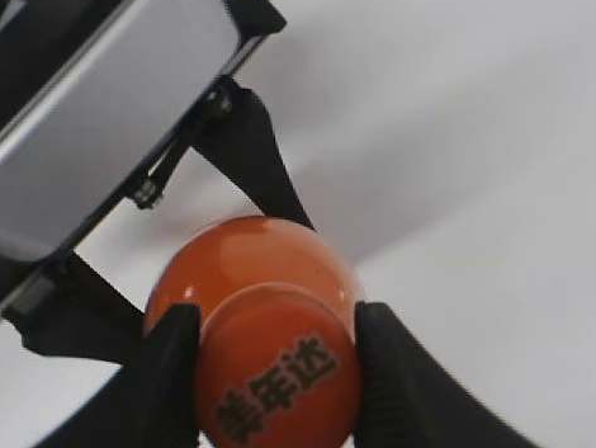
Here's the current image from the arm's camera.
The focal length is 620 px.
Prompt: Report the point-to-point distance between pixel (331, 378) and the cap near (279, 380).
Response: 0.9 cm

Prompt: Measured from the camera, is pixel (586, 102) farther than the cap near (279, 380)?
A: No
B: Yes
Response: B

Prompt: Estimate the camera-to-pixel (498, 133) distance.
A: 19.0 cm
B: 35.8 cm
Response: B

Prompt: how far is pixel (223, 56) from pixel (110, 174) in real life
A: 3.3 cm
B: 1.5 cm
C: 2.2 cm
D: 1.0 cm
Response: A

